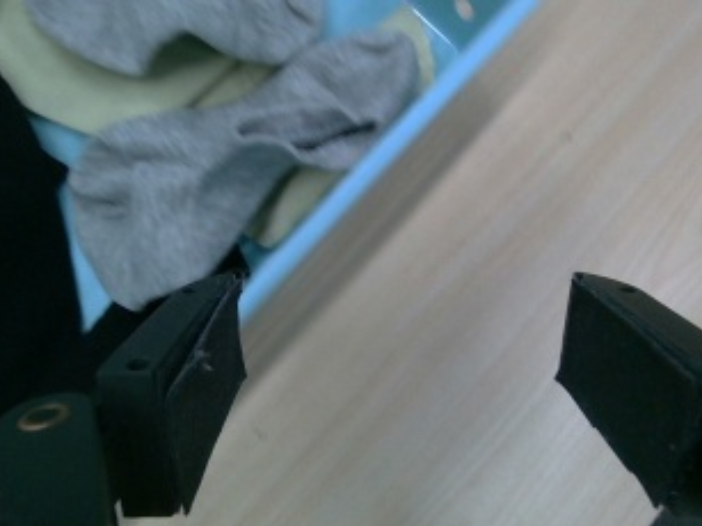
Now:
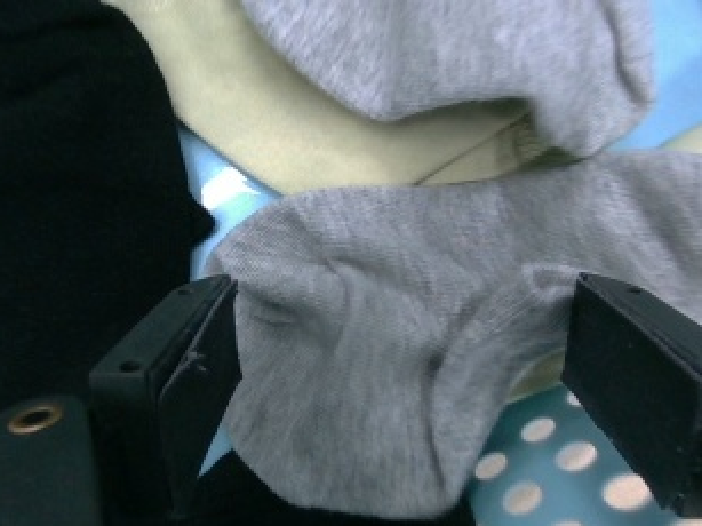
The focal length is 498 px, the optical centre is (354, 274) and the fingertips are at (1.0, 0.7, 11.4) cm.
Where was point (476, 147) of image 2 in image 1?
[220, 79]
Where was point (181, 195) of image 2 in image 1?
[39, 154]
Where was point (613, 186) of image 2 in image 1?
[299, 72]
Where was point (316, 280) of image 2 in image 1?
[126, 176]
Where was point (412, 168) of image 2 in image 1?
[177, 99]
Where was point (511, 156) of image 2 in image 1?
[247, 80]
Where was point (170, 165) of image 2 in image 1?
[26, 136]
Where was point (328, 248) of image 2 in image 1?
[124, 154]
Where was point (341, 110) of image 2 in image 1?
[123, 78]
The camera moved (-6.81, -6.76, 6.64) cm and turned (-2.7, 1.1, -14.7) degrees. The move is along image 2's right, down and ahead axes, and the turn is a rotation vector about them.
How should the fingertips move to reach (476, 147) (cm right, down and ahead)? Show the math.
Same point in image 1: (220, 79)
Lens distortion: small
Without the rotation = (220, 79) rotated by (2.7, -1.1, 14.7) degrees = (265, 21)
Disparity in x = 265 - 476 = -211 px
Pixels from centre = 265 - 354 = -89 px
Depth = (focal length * move right - pixels from centre * move ahead) / disparity = (498 * (-6.81) - (-89) * 6.64) / (-211) = (-3391.38 - (-590.96)) / (-211) = -2800.42 / (-211) = 13.3 cm
Right of the camera = (x - centre x) * depth / focal length = (476 - 354) * 13.3 / 498 = 3.3 cm
Down from the camera = (y - centre y) * depth / focal length = (147 - 274) * 13.3 / 498 = -3.4 cm
From the fingertips = (right, down, depth) - fingertips = (3.3, -3.4, 13.3) - (1.0, 0.7, 11.4) = (2.3, -4.1, 1.9) cm
Between the fingers? no
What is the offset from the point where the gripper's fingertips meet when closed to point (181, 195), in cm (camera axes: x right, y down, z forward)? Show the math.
Same point in image 1: (39, 154)
Lens distortion: small
Without the rotation = (39, 154) rotated by (2.7, -1.1, 14.7) degrees = (65, 48)
Disparity in y = 48 - 195 = -147 px
Pixels from centre = 48 - 274 = -226 px
Depth = (focal length * move down - pixels from centre * move ahead) / disparity = (498 * (-6.76) - (-226) * 6.64) / (-147) = (-3366.48 - (-1500.64)) / (-147) = -1865.84 / (-147) = 12.7 cm
Right of the camera = (x - centre x) * depth / focal length = (181 - 354) * 12.7 / 498 = -4.4 cm
Down from the camera = (y - centre y) * depth / focal length = (195 - 274) * 12.7 / 498 = -2.0 cm
From the fingertips = (right, down, depth) - fingertips = (-4.4, -2.0, 12.7) - (1.0, 0.7, 11.4) = (-5.4, -2.7, 1.3) cm
Between the fingers? no
